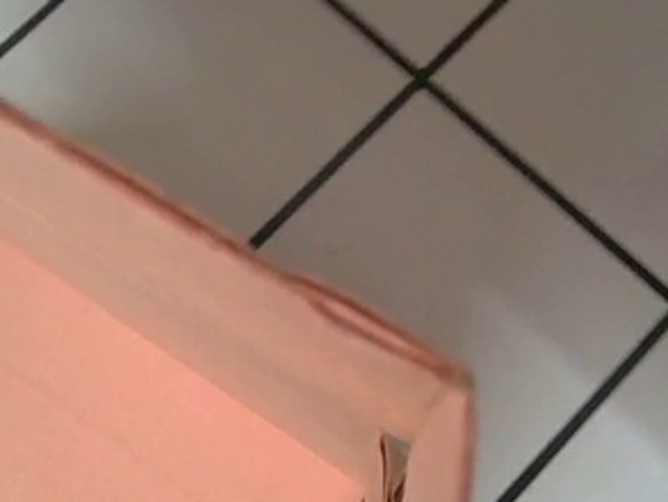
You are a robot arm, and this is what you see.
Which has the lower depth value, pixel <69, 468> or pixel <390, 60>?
pixel <69, 468>
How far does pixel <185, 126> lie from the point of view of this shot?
approx. 10.6 inches
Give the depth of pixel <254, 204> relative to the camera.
approx. 10.4 inches
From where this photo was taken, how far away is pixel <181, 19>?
approx. 11.0 inches
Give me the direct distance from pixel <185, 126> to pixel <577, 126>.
approx. 4.6 inches
